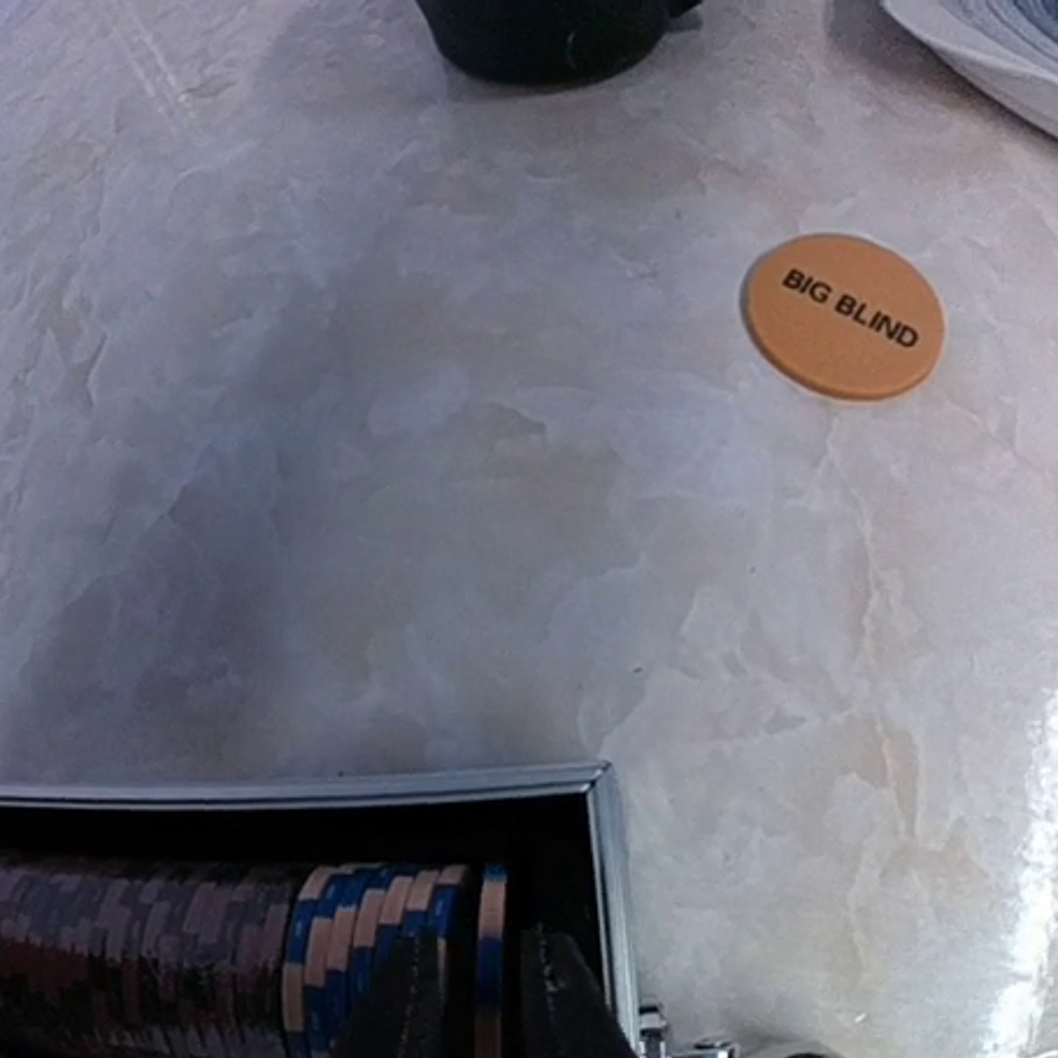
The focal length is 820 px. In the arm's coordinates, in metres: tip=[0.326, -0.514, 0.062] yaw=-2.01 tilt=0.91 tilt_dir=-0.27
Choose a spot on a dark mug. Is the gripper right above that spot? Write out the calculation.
Dark mug: pixel (498, 40)
Going straight down, the gripper lands at: (487, 962)
Offset right in the image ≈ 0.008 m
Offset up in the image ≈ 0.235 m
Image right, in the arm's axes = (cos(yaw), sin(yaw)) = (cos(-2.01), sin(-2.01)) = (-0.425, -0.905)
Image up, in the arm's axes = (-sin(yaw), cos(yaw)) = (0.905, -0.425)
Move = offset right · image right + offset up · image up = 0.008 · (-0.425, -0.905) + 0.235 · (0.905, -0.425) = (0.209, -0.107) m
Goal = tip + move = (0.326, -0.514) + (0.209, -0.107) = (0.535, -0.621) m
Distance to move = √(0.209² + (-0.107)²) = 0.235 m
Lined up (within 0.02 m)? 0.235 ≥ 0.02, so no
